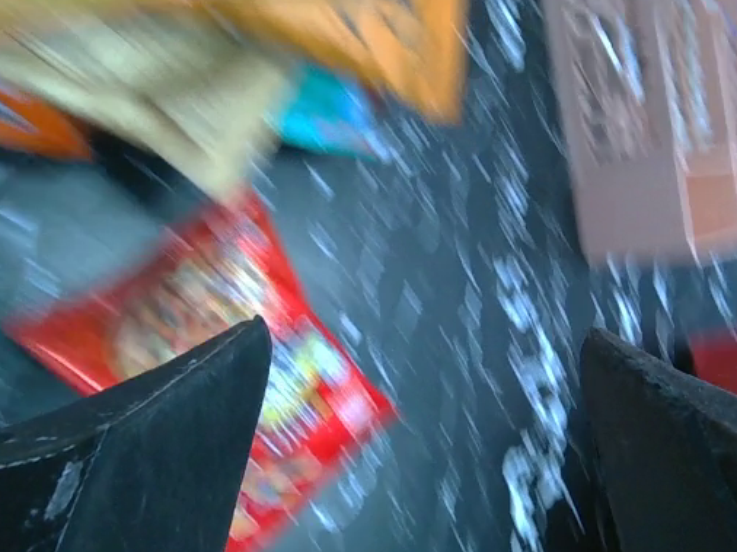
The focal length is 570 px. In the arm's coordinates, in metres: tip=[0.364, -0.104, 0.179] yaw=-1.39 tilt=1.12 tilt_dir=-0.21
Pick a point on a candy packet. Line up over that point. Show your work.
Candy packet: at (223, 271)
Where the gripper would land: (219, 329)
Offset right in the picture ≈ -0.009 m
Offset up in the picture ≈ 0.025 m
Picture right, in the arm's axes = (cos(yaw), sin(yaw)) = (cos(-1.39), sin(-1.39)) = (0.180, -0.984)
Picture up, in the arm's axes = (-sin(yaw), cos(yaw)) = (0.984, 0.180)
Move = offset right × picture right + offset up × picture up = -0.009 × (0.180, -0.984) + 0.025 × (0.984, 0.180) = (0.023, 0.013) m
Goal = tip + move = (0.364, -0.104) + (0.023, 0.013) = (0.387, -0.091) m
Distance to move = √(0.023² + 0.013²) = 0.026 m
Lined up to begin with (within 0.02 m)? 0.026 ≥ 0.02, so no
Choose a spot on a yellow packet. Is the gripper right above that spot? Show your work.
Yellow packet: at (395, 31)
Where the gripper would land: (219, 329)
Offset right in the picture ≈ 0.038 m
Offset up in the picture ≈ 0.126 m
Picture right, in the arm's axes = (cos(yaw), sin(yaw)) = (cos(-1.39), sin(-1.39)) = (0.180, -0.984)
Picture up, in the arm's axes = (-sin(yaw), cos(yaw)) = (0.984, 0.180)
Move = offset right × picture right + offset up × picture up = 0.038 × (0.180, -0.984) + 0.126 × (0.984, 0.180) = (0.131, -0.015) m
Goal = tip + move = (0.364, -0.104) + (0.131, -0.015) = (0.495, -0.119) m
Distance to move = √(0.131² + (-0.015)²) = 0.132 m
Lined up (within 0.02 m)? 0.132 ≥ 0.02, so no
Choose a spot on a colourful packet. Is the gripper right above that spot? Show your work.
Colourful packet: at (329, 118)
Where the gripper would land: (219, 329)
Offset right in the picture ≈ 0.036 m
Offset up in the picture ≈ 0.103 m
Picture right, in the arm's axes = (cos(yaw), sin(yaw)) = (cos(-1.39), sin(-1.39)) = (0.180, -0.984)
Picture up, in the arm's axes = (-sin(yaw), cos(yaw)) = (0.984, 0.180)
Move = offset right × picture right + offset up × picture up = 0.036 × (0.180, -0.984) + 0.103 × (0.984, 0.180) = (0.108, -0.017) m
Goal = tip + move = (0.364, -0.104) + (0.108, -0.017) = (0.472, -0.121) m
Distance to move = √(0.108² + (-0.017)²) = 0.109 m
Lined up (within 0.02 m)? 0.109 ≥ 0.02, so no
